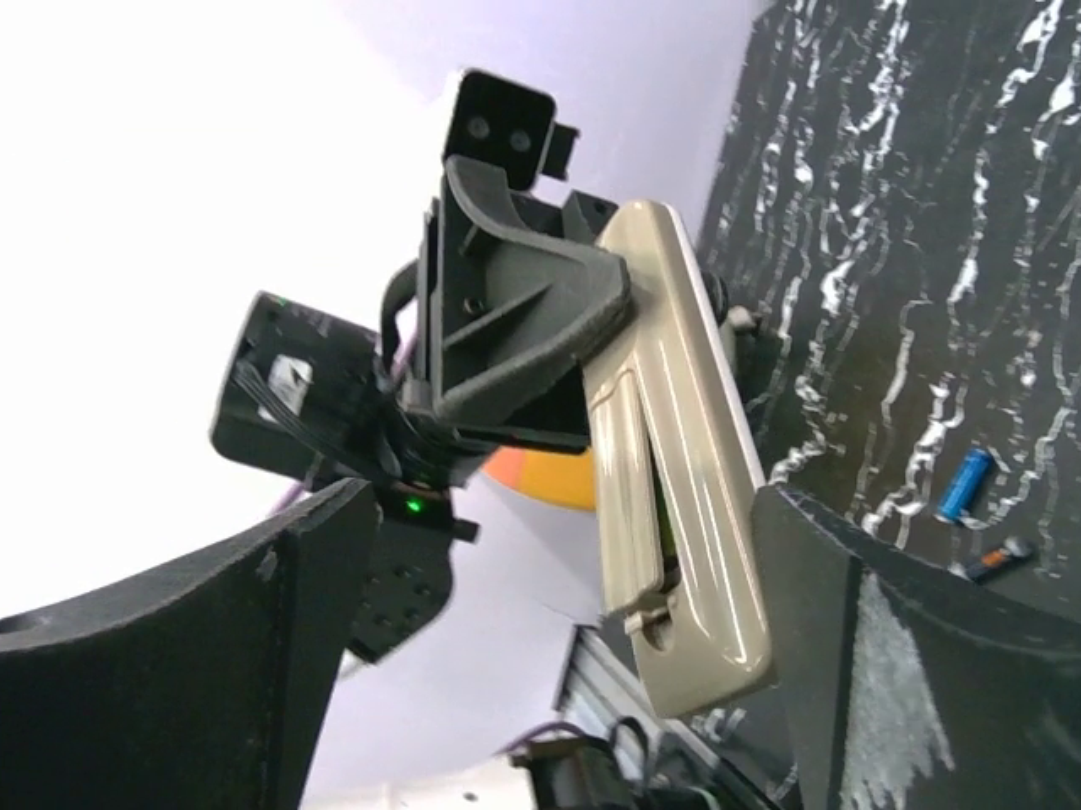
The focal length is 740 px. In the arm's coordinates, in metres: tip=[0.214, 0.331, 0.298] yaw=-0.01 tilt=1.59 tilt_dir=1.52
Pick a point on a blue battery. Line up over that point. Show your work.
Blue battery: at (977, 464)
Spot straight below the gripper: (678, 529)
Error right in the image ≈ -0.076 m, after correcting for the viewing angle (in raw pixels, the point is right of the landing spot)
Error up in the image ≈ 0.150 m
Image right, in the arm's axes = (cos(yaw), sin(yaw)) = (cos(-0.01), sin(-0.01)) = (1.000, -0.010)
Image up, in the arm's axes = (-sin(yaw), cos(yaw)) = (0.010, 1.000)
Move = error right × image right + error up × image up = -0.076 × (1.000, -0.010) + 0.150 × (0.010, 1.000) = (-0.074, 0.151) m
New position = tip + move = (0.214, 0.331) + (-0.074, 0.151) = (0.140, 0.482) m
Distance to move = √((-0.074)² + 0.151²) = 0.168 m
Lined up already (within 0.02 m)? 0.168 ≥ 0.02, so no
